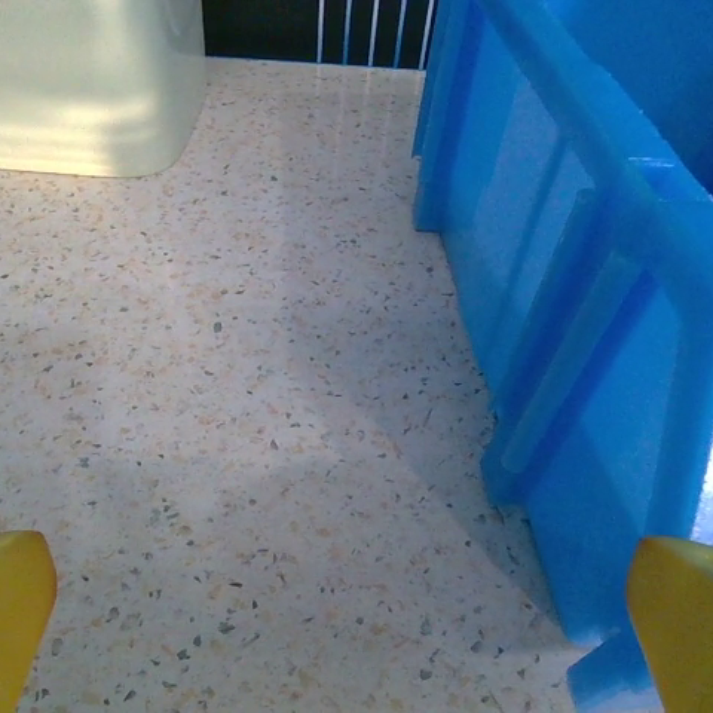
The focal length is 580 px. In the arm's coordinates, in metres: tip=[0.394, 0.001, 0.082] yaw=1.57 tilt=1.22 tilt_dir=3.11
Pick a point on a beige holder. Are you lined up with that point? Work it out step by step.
Beige holder: pixel (48, 75)
Going straight down, the gripper lands at: (315, 682)
Error right in the image ≈ -0.128 m
Error up in the image ≈ 0.226 m
Image right, in the arm's axes = (cos(yaw), sin(yaw)) = (cos(1.57), sin(1.57)) = (0.001, 1.000)
Image up, in the arm's axes = (-sin(yaw), cos(yaw)) = (-1.000, 0.001)
Move = error right * image right + error up * image up = -0.128 * (0.001, 1.000) + 0.226 * (-1.000, 0.001) = (-0.226, -0.128) m
Goal = tip + move = (0.394, 0.001) + (-0.226, -0.128) = (0.168, -0.127) m
Distance to move = sqrt((-0.226)^2 + (-0.128)^2) = 0.260 m
Lined up (within 0.02 m)? 0.260 >= 0.02, so no
